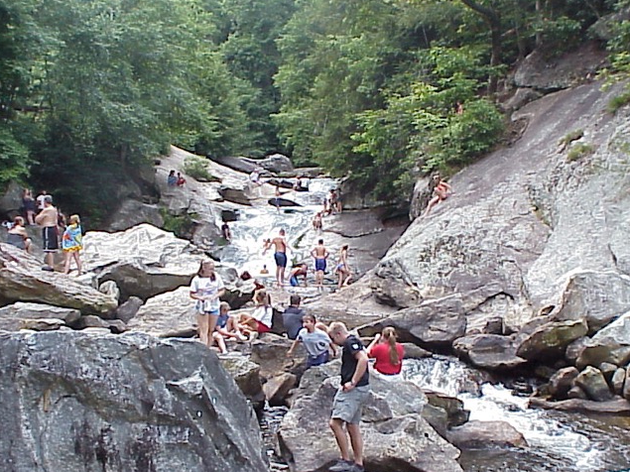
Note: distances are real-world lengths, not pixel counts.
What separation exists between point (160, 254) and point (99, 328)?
733 cm

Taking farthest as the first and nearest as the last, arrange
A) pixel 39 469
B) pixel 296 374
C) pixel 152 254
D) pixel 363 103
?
pixel 363 103 → pixel 152 254 → pixel 296 374 → pixel 39 469

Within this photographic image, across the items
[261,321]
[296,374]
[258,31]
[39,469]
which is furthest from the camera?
[258,31]

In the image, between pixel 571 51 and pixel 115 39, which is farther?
pixel 115 39

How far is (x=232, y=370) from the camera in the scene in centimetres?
1103

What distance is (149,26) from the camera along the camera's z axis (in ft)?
101

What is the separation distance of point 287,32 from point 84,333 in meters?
46.2

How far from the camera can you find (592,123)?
1955 centimetres

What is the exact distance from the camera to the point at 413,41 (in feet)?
96.2

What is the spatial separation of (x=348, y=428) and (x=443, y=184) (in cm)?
1453

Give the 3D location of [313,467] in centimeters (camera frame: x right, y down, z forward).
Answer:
(-2, 258, 818)

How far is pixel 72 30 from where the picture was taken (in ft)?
92.7

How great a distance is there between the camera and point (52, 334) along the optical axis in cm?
585

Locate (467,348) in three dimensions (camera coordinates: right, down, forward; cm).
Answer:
(288, 213, 1390)

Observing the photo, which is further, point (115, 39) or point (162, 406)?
point (115, 39)

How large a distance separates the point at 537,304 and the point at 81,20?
21.2 meters

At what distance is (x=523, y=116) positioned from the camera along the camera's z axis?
76.2ft

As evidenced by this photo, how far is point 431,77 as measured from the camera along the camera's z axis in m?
26.8

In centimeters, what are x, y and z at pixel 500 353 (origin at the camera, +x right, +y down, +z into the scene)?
(341, 216, 1352)

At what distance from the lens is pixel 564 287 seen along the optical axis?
1414cm

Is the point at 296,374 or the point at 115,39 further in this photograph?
the point at 115,39

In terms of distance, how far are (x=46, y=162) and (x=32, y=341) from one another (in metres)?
26.4

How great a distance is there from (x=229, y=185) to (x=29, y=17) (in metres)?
13.2
